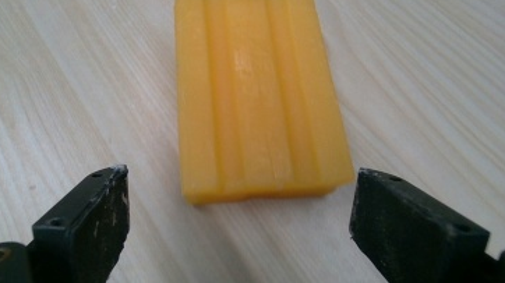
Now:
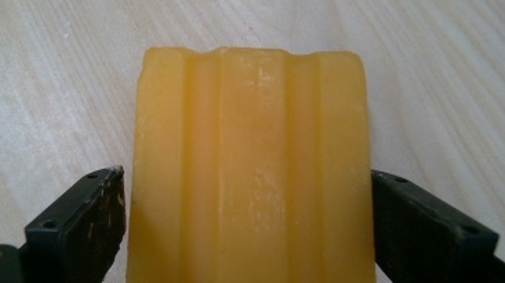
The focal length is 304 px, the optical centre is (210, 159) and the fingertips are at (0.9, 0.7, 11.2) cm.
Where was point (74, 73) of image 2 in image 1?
[123, 31]
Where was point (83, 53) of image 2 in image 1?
[126, 16]
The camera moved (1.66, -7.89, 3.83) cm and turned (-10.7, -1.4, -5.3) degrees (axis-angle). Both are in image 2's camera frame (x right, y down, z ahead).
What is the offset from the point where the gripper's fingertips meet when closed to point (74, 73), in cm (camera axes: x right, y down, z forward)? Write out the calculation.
Same point in image 1: (123, 31)
Lens distortion: small
Without the rotation = (123, 31) rotated by (10.7, 1.4, 5.3) degrees = (138, -50)
Parallax in y = -50 − 73 = -123 px
Pixels from centre = -50 − 159 = -209 px
Depth = (focal length × move down − pixels from centre × move ahead) ÷ parallax = (304 × (-7.89) − (-209) × 3.83) ÷ (-123) = (-2398.56 − (-800.47)) ÷ (-123) = -1598.09 ÷ (-123) = 13.0 cm
Right of the camera = (x − centre x) × depth ÷ focal length = (74 − 210) × 13.0 ÷ 304 = -5.8 cm
Down from the camera = (y − centre y) × depth ÷ focal length = (73 − 159) × 13.0 ÷ 304 = -3.7 cm
From the fingertips = (right, down, depth) − fingertips = (-5.8, -3.7, 13.0) − (0.9, 0.7, 11.2) = (-6.7, -4.4, 1.8) cm
Between the fingers? no
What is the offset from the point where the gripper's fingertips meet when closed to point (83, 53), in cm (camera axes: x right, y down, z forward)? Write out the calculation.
Same point in image 1: (126, 16)
Lens distortion: small
Without the rotation = (126, 16) rotated by (10.7, 1.4, 5.3) degrees = (142, -68)
Parallax in y = -68 − 53 = -121 px
Pixels from centre = -68 − 159 = -227 px
Depth = (focal length × move down − pixels from centre × move ahead) ÷ parallax = (304 × (-7.89) − (-227) × 3.83) ÷ (-121) = (-2398.56 − (-869.41)) ÷ (-121) = -1529.15 ÷ (-121) = 12.6 cm
Right of the camera = (x − centre x) × depth ÷ focal length = (83 − 210) × 12.6 ÷ 304 = -5.3 cm
Down from the camera = (y − centre y) × depth ÷ focal length = (53 − 159) × 12.6 ÷ 304 = -4.4 cm
From the fingertips = (right, down, depth) − fingertips = (-5.3, -4.4, 12.6) − (0.9, 0.7, 11.2) = (-6.2, -5.1, 1.4) cm
Between the fingers? no
